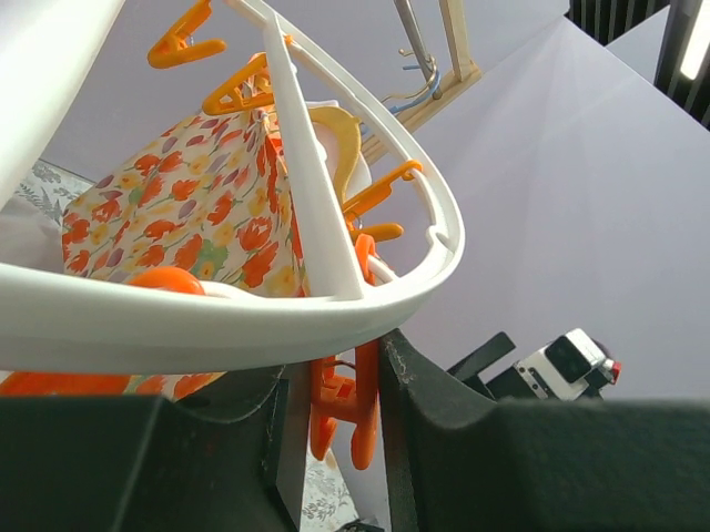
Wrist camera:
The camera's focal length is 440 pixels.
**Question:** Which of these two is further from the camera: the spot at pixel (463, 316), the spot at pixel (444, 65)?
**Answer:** spot at pixel (463, 316)

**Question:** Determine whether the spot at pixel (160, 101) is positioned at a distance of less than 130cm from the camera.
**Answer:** yes

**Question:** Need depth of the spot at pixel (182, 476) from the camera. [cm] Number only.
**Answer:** 4.6

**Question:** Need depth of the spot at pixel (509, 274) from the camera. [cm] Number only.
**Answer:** 88.9

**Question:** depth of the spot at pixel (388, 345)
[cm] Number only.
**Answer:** 11.3

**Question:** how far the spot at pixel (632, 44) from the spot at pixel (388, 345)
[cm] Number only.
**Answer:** 148.4

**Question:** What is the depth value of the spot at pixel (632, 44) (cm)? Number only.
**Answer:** 119.4

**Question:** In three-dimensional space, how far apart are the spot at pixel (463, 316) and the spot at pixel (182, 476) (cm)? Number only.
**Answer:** 91.3

